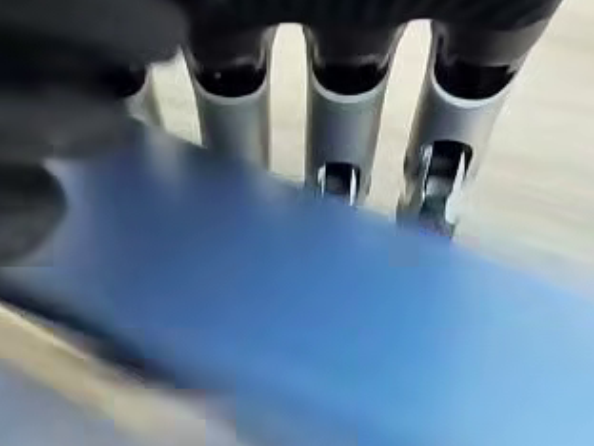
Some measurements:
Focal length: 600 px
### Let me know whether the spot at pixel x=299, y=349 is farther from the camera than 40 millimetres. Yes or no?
Yes

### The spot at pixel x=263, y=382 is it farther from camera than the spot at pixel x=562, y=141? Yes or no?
No

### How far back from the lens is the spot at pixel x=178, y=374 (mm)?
About 95 millimetres

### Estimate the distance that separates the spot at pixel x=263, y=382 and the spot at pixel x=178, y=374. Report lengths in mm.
About 15 millimetres

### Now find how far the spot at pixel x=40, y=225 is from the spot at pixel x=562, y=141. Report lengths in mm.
About 180 millimetres

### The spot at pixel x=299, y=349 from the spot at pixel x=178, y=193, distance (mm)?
About 42 millimetres

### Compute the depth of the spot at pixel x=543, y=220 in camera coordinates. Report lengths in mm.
About 205 millimetres

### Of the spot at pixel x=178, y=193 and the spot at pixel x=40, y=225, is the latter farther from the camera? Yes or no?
No

